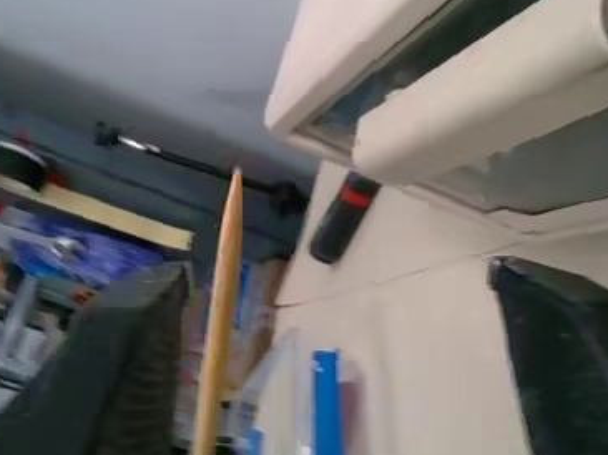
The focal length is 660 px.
Next: the spot at (351, 82) or the spot at (580, 321), which is closer to the camera?
The spot at (580, 321).
Work out how far the spot at (492, 55) is from the spot at (489, 45).
About 3 millimetres.
Which is closer: the spot at (489, 45), the spot at (318, 434)?
The spot at (489, 45).
Less than 200 millimetres from the camera: is that where the spot at (499, 279) is?
Yep.
Estimate the distance between the camera and the spot at (492, 55).
About 182 millimetres.
